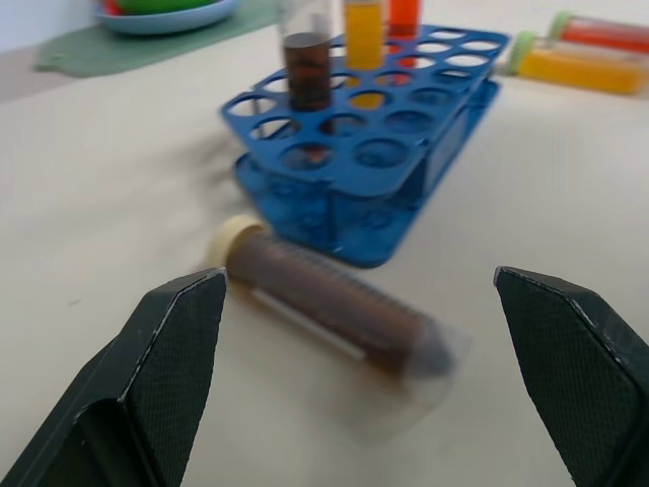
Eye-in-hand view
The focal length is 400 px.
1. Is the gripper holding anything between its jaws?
No, nothing is gripped
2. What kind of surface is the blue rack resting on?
A plain, pale tabletop
3. How long would a straight line from the brown tube seen at (x=330, y=307) to the spot at pixel (x=171, y=166) be, in millimeters? Answer in JSON.
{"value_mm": 173}
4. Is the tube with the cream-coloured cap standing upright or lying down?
Lying on its side
